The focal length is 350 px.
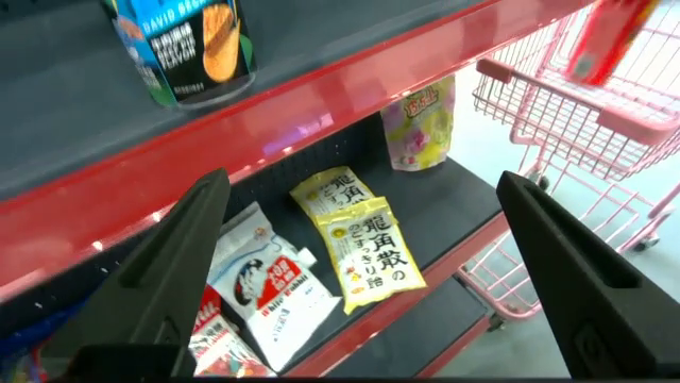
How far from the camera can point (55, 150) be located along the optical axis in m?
0.185

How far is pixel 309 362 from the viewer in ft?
1.682

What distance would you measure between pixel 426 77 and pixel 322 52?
0.086 metres

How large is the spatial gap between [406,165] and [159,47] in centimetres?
59.9

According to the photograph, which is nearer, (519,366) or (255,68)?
(255,68)

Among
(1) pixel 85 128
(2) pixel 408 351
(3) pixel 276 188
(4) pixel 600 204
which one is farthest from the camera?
(4) pixel 600 204

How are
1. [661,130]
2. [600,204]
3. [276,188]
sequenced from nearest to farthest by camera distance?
1. [661,130]
2. [276,188]
3. [600,204]

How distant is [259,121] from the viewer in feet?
0.690

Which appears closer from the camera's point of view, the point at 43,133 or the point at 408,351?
the point at 43,133

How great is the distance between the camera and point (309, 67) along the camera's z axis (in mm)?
220

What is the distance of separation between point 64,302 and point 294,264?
0.372m

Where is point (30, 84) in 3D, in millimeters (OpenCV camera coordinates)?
(-219, -81, 248)

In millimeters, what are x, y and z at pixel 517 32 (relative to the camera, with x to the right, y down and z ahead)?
(155, -143, 300)

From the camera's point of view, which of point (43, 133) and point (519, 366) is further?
point (519, 366)

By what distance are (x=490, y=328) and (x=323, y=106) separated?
0.983 metres

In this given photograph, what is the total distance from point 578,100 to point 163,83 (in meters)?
0.593

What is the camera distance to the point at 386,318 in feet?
1.858

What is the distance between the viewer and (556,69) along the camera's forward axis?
0.822 m

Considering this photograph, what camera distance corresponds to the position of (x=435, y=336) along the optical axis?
898mm

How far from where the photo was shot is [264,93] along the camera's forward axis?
0.209 metres

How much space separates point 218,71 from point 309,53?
6.0 centimetres

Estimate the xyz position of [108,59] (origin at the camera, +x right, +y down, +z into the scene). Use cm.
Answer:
(-17.2, -10.4, 26.2)

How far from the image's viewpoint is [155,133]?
0.623 ft
